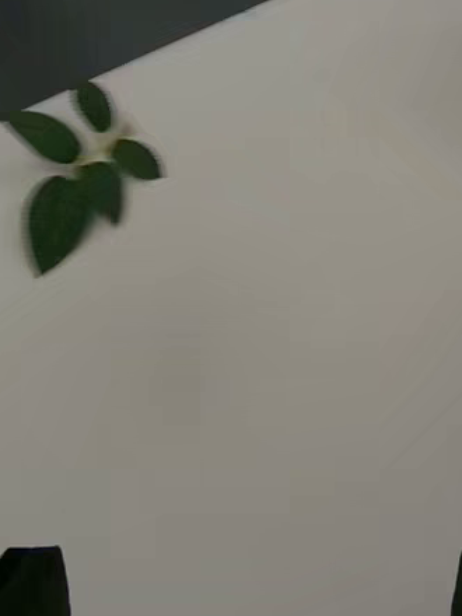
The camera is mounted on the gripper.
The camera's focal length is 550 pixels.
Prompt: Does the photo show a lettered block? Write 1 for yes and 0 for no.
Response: 0

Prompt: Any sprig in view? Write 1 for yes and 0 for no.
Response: 1

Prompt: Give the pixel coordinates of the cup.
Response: no cup in view

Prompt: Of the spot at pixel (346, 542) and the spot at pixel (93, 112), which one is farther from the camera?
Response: the spot at pixel (93, 112)

